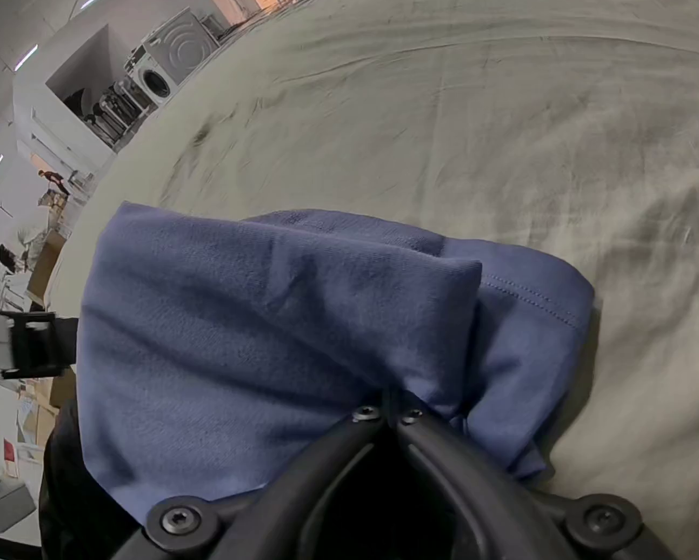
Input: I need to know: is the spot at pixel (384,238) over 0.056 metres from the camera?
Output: yes
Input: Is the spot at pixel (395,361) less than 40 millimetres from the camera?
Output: no
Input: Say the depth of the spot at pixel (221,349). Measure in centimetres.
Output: about 11.0 centimetres
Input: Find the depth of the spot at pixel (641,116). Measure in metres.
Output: about 0.095 metres
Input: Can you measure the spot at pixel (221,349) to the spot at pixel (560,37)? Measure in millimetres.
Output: about 297 millimetres
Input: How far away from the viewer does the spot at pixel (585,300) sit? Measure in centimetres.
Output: about 7.9 centimetres
